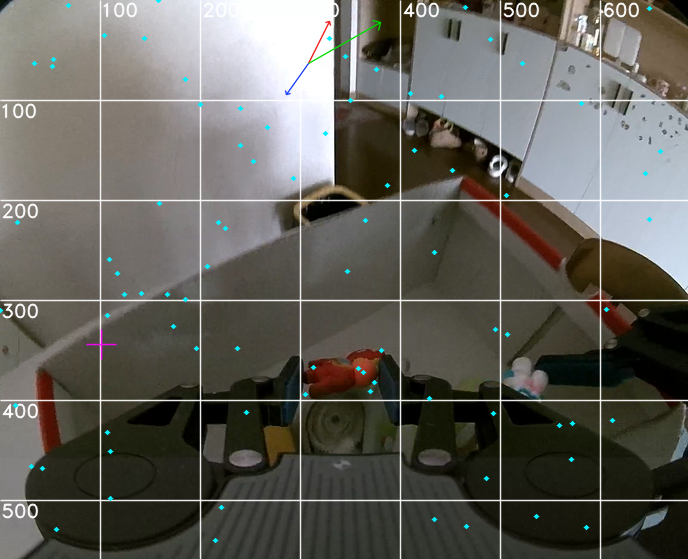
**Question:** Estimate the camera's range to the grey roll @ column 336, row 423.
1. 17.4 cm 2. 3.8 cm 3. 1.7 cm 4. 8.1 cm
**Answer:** 1

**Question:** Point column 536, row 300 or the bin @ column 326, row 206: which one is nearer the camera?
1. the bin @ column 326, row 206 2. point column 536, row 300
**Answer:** 2

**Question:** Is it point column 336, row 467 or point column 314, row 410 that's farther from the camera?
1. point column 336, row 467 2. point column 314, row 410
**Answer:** 2

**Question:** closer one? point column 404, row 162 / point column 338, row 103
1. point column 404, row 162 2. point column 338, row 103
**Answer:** 1

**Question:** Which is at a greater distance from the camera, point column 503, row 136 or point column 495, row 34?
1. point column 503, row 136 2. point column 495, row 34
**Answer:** 1

